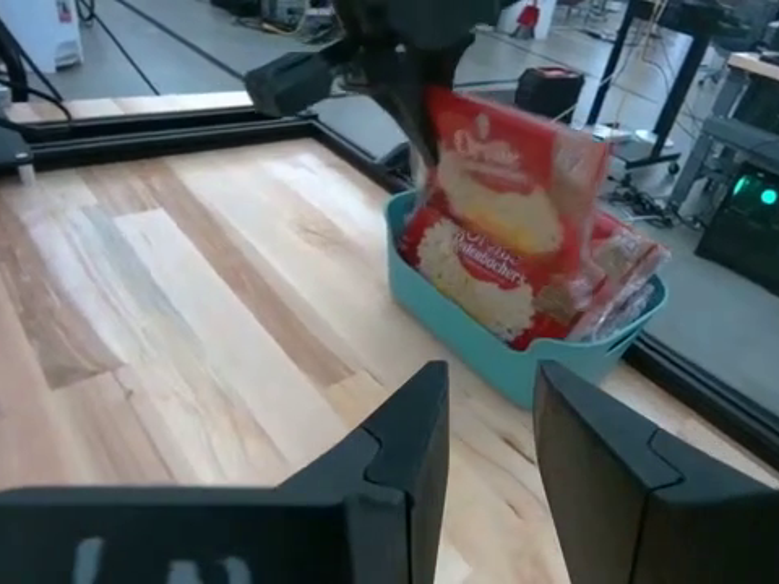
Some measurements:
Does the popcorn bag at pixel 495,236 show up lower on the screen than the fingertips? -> No.
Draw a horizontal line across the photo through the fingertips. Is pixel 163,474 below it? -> Yes.
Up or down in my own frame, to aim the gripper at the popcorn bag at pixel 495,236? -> Down.
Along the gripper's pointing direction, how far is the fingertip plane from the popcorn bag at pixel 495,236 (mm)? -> 243 mm.
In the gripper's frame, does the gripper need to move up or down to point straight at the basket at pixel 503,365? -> Down.
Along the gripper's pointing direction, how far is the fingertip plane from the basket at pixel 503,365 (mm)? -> 223 mm.
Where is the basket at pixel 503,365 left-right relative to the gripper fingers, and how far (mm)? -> 29 mm to the right.
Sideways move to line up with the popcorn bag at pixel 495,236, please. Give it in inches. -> 0.9 in to the right.
